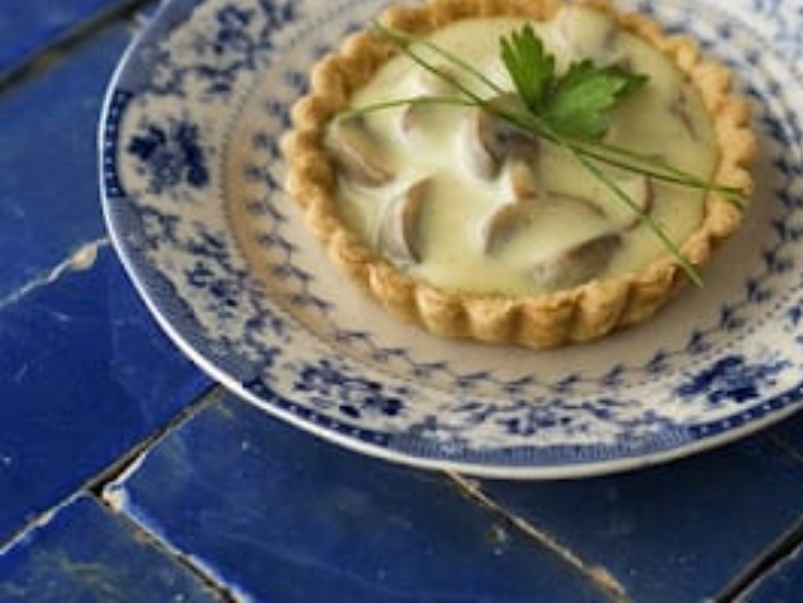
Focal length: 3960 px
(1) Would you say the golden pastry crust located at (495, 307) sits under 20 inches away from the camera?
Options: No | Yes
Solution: No
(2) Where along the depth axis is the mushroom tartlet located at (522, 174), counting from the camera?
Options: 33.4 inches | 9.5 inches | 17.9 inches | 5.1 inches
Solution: 33.4 inches
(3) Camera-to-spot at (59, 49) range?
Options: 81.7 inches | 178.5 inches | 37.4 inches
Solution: 37.4 inches
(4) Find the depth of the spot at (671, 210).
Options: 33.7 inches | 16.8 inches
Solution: 33.7 inches
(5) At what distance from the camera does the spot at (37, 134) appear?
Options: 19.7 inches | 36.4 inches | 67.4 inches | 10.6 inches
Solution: 36.4 inches
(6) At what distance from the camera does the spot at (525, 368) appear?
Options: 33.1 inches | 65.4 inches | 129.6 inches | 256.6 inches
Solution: 33.1 inches
